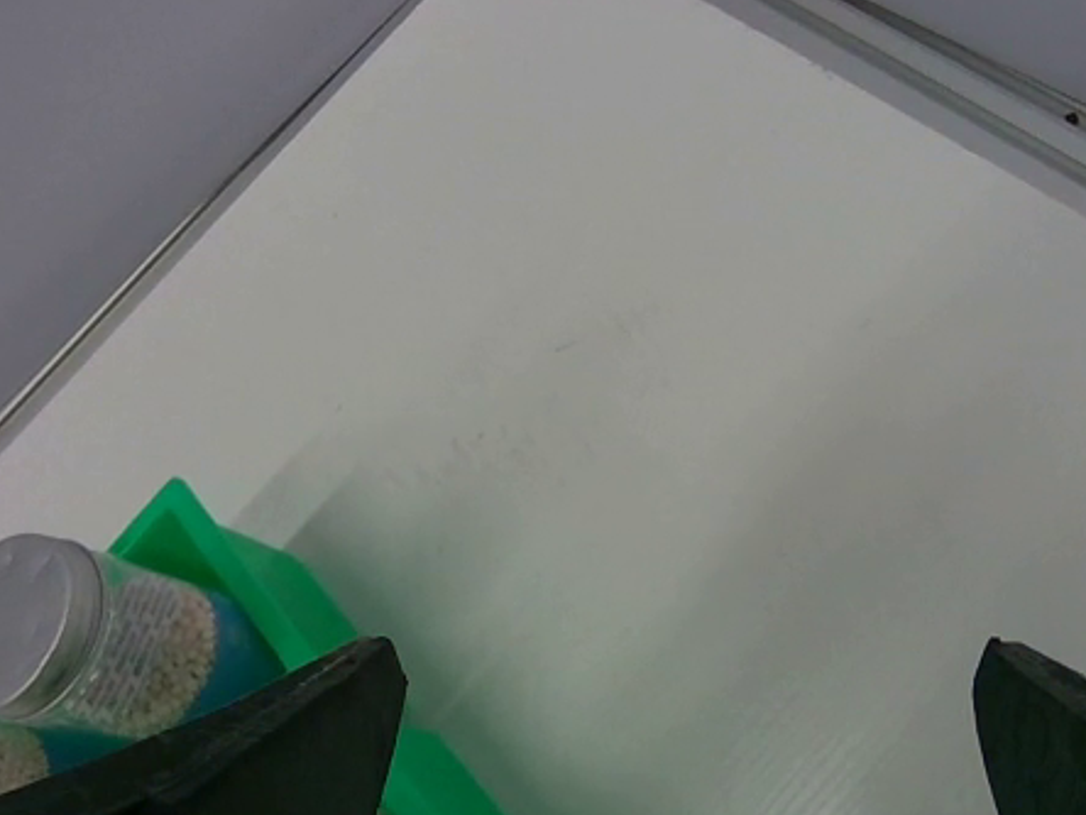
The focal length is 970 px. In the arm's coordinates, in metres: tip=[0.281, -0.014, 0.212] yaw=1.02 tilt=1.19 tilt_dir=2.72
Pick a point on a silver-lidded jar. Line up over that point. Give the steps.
Silver-lidded jar: at (57, 632)
Going straight down, the gripper lands at: (877, 763)
Gap right in the image ≈ -0.219 m
Gap up in the image ≈ 0.033 m
Image right, in the arm's axes = (cos(yaw), sin(yaw)) = (cos(1.02), sin(1.02)) = (0.523, 0.852)
Image up, in the arm's axes = (-sin(yaw), cos(yaw)) = (-0.852, 0.523)
Move = gap right × image right + gap up × image up = -0.219 × (0.523, 0.852) + 0.033 × (-0.852, 0.523) = (-0.143, -0.169) m
Target = tip + move = (0.281, -0.014) + (-0.143, -0.169) = (0.138, -0.183) m
Length of the move = √((-0.143)² + (-0.169)²) = 0.221 m
Lined up before moving (within 0.02 m)? 0.221 ≥ 0.02, so no
